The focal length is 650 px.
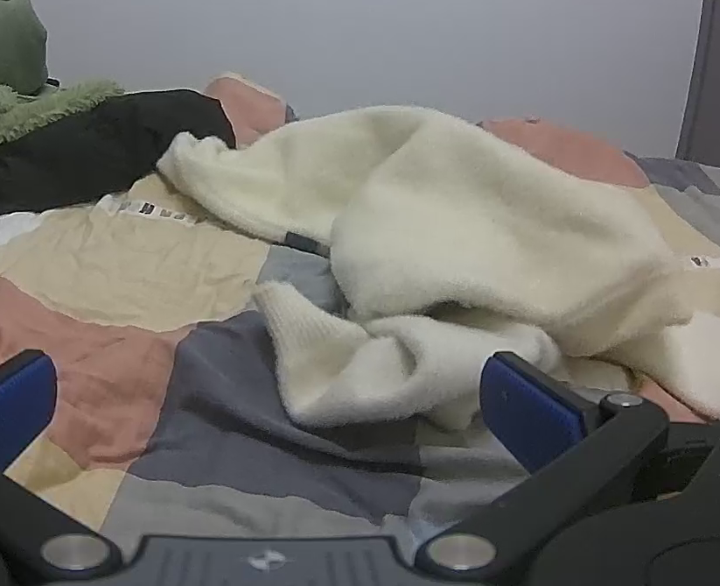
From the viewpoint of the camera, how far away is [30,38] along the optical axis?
0.740 metres

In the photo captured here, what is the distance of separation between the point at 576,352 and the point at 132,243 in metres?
0.393

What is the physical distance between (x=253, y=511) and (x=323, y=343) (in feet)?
0.390

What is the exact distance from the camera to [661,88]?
1.911 m

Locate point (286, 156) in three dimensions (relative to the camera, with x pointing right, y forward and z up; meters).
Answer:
(-0.075, 0.661, 0.141)

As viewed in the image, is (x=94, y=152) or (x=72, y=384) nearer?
(x=72, y=384)

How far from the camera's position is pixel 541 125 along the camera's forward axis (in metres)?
0.925

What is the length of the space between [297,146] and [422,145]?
167 mm

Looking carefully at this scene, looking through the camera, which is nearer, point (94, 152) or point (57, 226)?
point (57, 226)

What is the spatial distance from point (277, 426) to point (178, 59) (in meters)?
1.680

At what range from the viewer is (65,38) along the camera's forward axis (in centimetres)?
172.7

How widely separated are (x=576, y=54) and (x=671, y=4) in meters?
0.386

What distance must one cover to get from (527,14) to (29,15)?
149.7 centimetres

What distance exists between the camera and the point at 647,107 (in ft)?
6.370

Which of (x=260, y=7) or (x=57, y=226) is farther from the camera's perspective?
(x=260, y=7)

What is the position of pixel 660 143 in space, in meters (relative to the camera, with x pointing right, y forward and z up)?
(1.034, 2.002, 0.467)

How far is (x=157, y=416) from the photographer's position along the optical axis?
37.1cm

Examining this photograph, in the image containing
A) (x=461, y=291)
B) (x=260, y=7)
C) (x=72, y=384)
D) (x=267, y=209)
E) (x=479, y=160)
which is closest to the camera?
(x=72, y=384)

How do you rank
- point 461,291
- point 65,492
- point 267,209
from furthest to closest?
point 267,209 → point 461,291 → point 65,492

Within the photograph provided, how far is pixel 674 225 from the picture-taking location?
73.7 cm

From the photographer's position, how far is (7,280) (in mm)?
466

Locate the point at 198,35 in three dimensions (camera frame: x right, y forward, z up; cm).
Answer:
(-46.6, 175.9, 75.1)

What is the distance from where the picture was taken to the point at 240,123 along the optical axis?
2.836 ft
